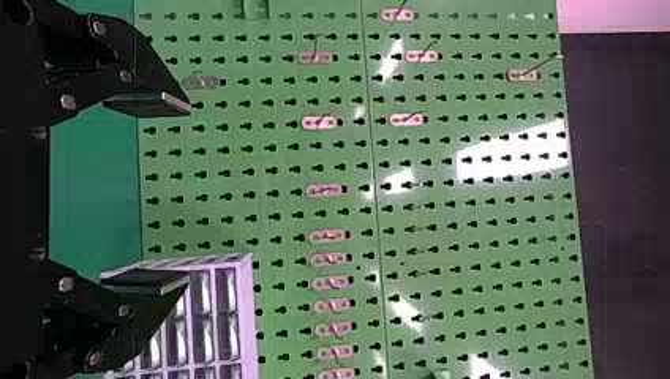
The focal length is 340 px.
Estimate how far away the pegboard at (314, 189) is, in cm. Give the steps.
Real span ≈ 98.7 cm
Opposite edges: (143, 189), (574, 189)
Span in pixels = 574 - 143 = 431 px
Depth = focal length × real span / span in pixels = 340 × 98.7 / 431 = 77.9 cm
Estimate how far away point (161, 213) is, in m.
0.705
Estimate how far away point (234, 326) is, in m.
0.559
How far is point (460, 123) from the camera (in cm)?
79.4
